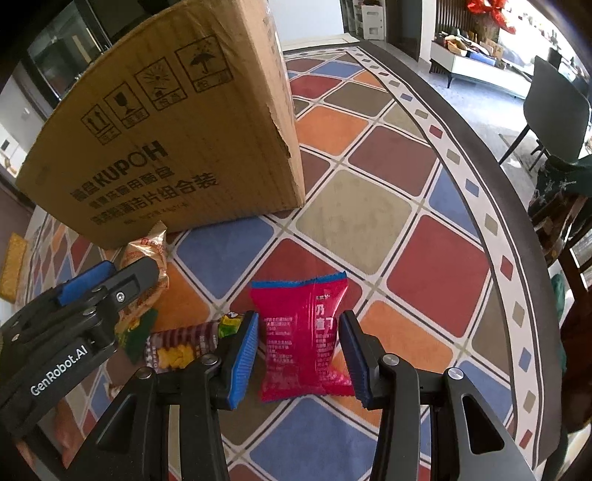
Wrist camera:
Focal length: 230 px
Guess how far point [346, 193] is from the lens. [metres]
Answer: Approximately 0.169 m.
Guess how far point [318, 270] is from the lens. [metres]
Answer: Approximately 0.150 m.
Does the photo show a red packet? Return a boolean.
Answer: True
